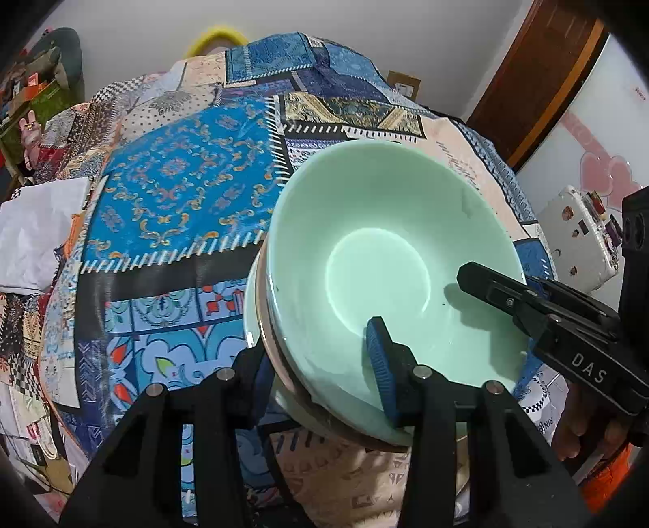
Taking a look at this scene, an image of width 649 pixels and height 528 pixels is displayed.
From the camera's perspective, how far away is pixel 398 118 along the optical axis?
0.355 m

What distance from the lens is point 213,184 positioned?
0.234 m

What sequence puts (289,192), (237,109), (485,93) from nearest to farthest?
(289,192) < (237,109) < (485,93)

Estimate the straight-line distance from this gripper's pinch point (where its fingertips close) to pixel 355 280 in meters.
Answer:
0.031

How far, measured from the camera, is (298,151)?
26.6cm

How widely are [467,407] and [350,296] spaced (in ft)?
0.275

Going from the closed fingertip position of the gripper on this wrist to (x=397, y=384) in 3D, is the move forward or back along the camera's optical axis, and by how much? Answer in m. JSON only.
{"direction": "back", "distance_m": 0.057}

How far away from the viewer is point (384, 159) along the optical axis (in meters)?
0.130

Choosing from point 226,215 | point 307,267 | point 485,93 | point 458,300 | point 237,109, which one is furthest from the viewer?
point 485,93

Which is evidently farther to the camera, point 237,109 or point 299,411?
point 237,109

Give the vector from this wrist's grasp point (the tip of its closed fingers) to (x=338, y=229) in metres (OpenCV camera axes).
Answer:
(0.007, -0.054, 0.008)

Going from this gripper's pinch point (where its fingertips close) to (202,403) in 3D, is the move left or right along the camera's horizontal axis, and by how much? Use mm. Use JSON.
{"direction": "left", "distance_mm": 37}

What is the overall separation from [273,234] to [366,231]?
0.246 feet

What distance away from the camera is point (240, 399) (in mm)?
68

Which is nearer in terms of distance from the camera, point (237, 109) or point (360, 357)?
point (360, 357)

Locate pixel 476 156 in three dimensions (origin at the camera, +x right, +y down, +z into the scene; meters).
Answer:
(0.268, -0.188, 0.357)

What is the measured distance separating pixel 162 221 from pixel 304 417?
21.1 centimetres

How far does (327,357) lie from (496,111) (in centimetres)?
242.7

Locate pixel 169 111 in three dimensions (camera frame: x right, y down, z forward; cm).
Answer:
(-34.3, -33.2, 39.1)

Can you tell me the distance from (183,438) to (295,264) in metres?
0.149

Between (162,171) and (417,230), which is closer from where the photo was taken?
(417,230)

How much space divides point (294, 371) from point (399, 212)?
0.114m

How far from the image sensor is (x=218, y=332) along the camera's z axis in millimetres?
170

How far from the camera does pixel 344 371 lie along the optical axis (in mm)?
105

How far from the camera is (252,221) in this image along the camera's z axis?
210 mm

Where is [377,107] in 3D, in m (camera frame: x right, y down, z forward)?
(0.085, -0.255, 0.348)

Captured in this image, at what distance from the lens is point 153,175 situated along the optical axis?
0.737 feet
